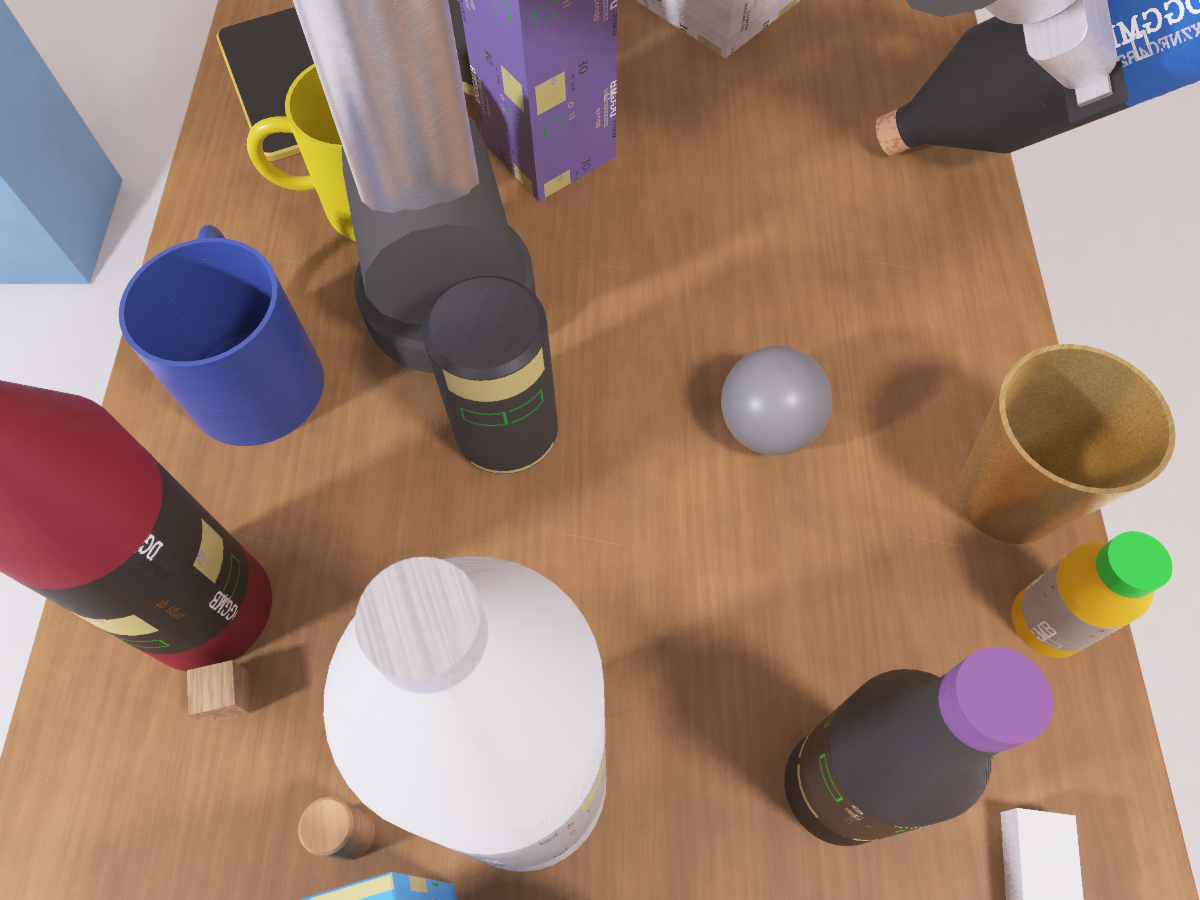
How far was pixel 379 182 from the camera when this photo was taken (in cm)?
48.9

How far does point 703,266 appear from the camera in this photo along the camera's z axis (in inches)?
25.69

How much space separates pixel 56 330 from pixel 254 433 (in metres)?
1.052

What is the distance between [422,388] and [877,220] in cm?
34.7

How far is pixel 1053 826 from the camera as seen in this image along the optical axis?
0.466 meters

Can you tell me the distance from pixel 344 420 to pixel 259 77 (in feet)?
1.051

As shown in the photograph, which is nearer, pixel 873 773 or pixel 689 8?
pixel 873 773

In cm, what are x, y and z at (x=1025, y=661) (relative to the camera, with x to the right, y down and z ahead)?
(13.6, 6.7, 29.5)

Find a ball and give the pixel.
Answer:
[776,400]

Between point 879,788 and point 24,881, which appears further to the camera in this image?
point 24,881

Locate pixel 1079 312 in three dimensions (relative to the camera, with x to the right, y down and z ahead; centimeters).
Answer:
(73.2, -21.0, 141.2)

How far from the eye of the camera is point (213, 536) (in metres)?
0.467

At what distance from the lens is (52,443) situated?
0.351 metres

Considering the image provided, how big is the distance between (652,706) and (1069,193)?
53.81 inches

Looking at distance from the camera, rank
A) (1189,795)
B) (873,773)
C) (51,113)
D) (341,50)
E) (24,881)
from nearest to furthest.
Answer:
(873,773) → (341,50) → (24,881) → (1189,795) → (51,113)

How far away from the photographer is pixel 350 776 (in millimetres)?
275

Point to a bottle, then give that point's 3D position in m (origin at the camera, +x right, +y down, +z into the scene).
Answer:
(1091, 593), at (0.245, 0.071, 0.461)

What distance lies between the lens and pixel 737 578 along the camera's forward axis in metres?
0.549

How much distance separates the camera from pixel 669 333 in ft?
2.059
